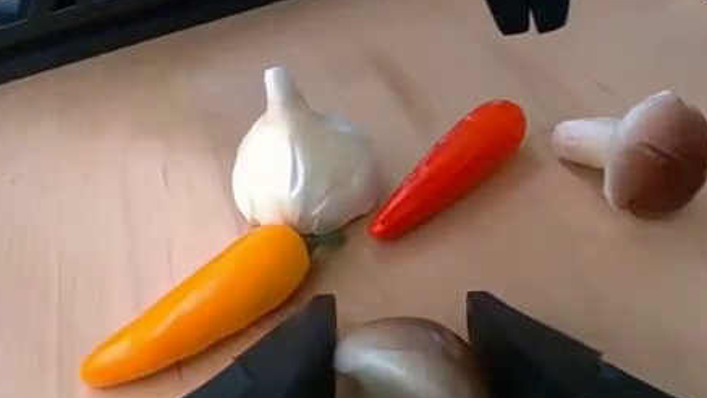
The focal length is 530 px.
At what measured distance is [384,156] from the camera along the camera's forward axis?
0.497ft

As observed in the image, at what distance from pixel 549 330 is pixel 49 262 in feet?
0.409

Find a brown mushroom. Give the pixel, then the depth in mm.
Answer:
(651, 151), 111 mm

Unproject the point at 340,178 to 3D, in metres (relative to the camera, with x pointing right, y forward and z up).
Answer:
(-0.003, 0.123, 0.005)

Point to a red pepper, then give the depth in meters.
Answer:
(448, 167), 0.130 meters

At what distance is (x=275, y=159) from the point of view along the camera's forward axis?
4.80 inches

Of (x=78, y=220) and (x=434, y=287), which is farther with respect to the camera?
(x=78, y=220)

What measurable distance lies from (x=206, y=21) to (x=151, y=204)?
107 mm

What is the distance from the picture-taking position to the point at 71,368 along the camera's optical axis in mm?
114

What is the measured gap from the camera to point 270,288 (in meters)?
0.112

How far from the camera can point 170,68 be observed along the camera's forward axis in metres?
0.202

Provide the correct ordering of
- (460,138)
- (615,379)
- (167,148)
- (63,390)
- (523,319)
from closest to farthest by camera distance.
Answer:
(615,379) → (523,319) → (63,390) → (460,138) → (167,148)

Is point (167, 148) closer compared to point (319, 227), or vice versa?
point (319, 227)

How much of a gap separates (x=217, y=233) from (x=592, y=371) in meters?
0.098

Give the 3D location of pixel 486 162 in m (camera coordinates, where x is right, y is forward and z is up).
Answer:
(0.033, 0.133, 0.009)

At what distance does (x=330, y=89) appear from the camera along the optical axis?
17.9 cm

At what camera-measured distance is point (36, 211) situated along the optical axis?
15.3 cm

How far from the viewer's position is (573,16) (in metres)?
0.194

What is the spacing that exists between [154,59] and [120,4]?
0.96 inches
